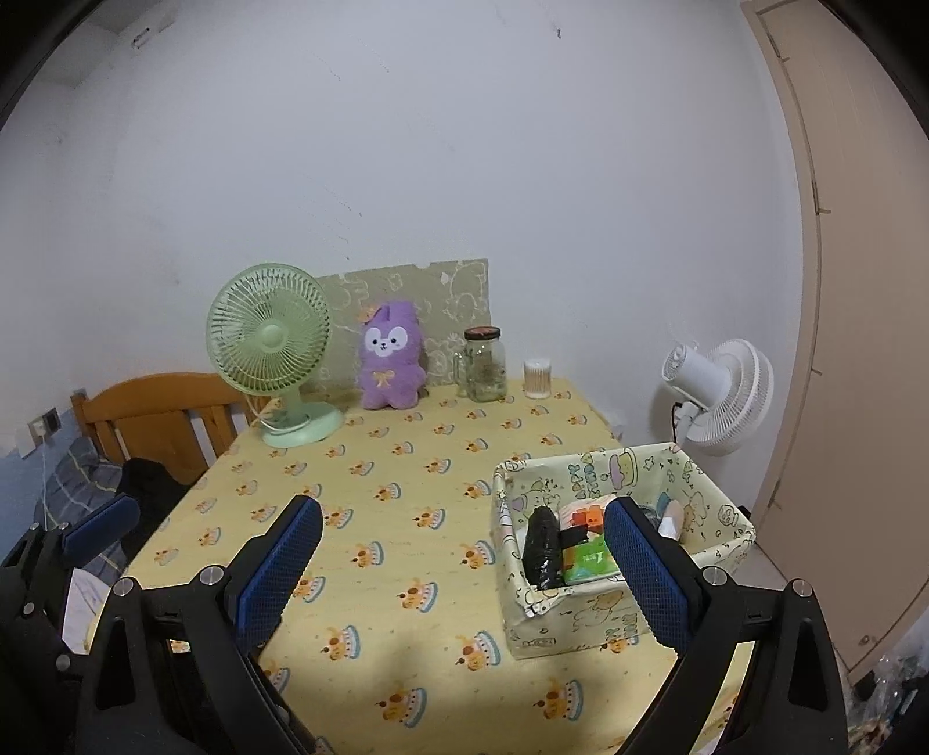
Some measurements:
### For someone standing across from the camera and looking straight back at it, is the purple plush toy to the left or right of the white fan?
Right.

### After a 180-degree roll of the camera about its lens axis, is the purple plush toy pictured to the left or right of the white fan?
Right.

